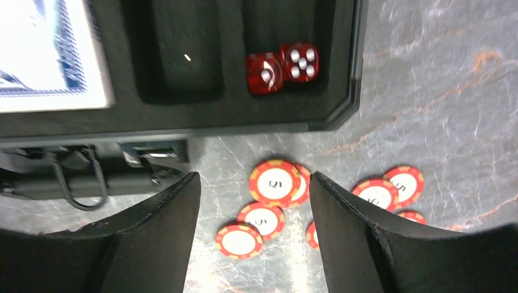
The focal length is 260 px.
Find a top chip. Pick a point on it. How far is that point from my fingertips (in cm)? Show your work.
Where the fingertips would meet: at (254, 177), depth ≈ 15.0 cm
Top chip: at (274, 181), depth ≈ 20.2 cm
Ahead = object depth - fingertip depth = 20.2 - 15.0 = 5.2 cm
Right of the fingertips ≈ 1.4 cm
Down from the fingertips ≈ 0.9 cm
Straight-line distance = √(ahead² + right² + down²) = √(5.2² + 1.4² + 0.9²) = 5.5 cm
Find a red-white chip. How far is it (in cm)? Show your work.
Location: (405, 177)
Opposite edges: (397, 188), (423, 178)
Apparent size = √((423 - 397)² + (188 - 178)²) = 28 px
Physical size ≈ 2.3 cm
Depth = focal length × physical size / apparent size = 260 × 2.3 / 28 = 21.4 cm
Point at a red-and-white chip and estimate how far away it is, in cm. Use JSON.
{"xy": [376, 190], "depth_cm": 21.1}
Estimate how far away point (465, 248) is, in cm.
4.3
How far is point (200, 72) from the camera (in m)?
0.143
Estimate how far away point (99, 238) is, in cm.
5.5
